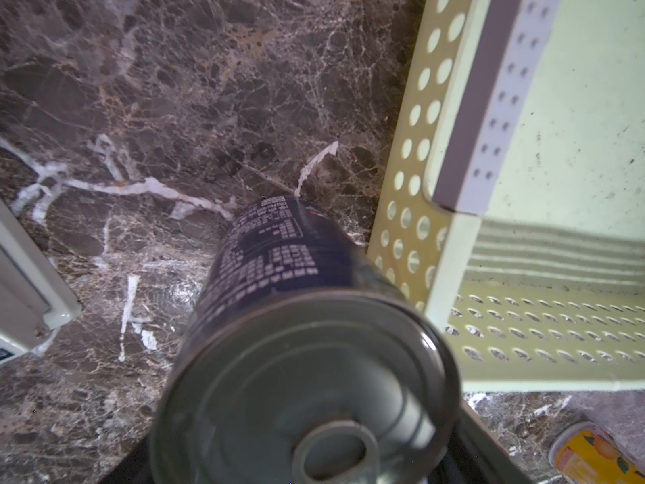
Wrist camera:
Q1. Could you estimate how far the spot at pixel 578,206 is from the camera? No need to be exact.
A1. approx. 20 cm

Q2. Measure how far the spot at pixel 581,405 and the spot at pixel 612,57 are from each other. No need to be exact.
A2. approx. 31 cm

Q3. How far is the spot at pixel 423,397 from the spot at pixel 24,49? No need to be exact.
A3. approx. 19 cm

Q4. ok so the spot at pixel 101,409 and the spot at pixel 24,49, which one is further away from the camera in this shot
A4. the spot at pixel 101,409

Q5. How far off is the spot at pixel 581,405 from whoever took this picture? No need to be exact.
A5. approx. 29 cm

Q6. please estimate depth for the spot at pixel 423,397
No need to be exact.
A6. approx. 7 cm

